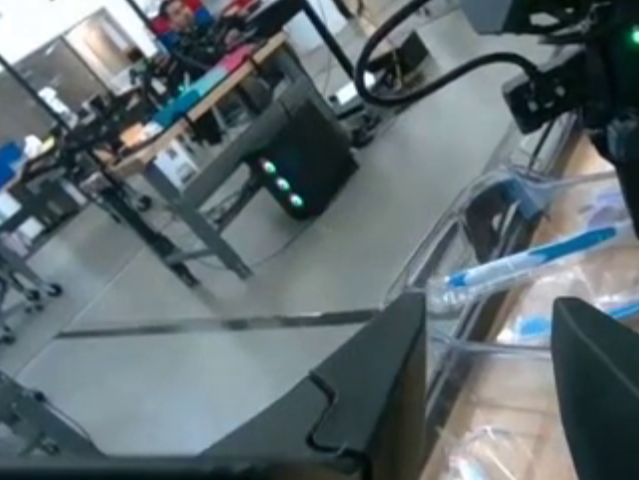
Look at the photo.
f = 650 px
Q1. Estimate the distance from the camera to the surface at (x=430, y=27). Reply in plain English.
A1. The surface at (x=430, y=27) appears at a camera distance of 5.05 metres.

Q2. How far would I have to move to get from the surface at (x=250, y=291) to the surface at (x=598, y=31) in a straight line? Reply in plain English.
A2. The straight-line distance between the surface at (x=250, y=291) and the surface at (x=598, y=31) is 3.22 metres.

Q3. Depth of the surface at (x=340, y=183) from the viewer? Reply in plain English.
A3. Relative to the camera, the surface at (x=340, y=183) sits at a depth of 3.80 metres.

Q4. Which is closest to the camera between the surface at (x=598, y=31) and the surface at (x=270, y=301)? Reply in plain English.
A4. Of the surface at (x=270, y=301) and the surface at (x=598, y=31), the one nearer the lens is the surface at (x=598, y=31).

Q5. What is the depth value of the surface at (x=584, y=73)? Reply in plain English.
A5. Seen from the camera, the surface at (x=584, y=73) lies at a depth of 0.37 metres.

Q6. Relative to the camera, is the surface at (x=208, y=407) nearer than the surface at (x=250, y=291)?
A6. yes

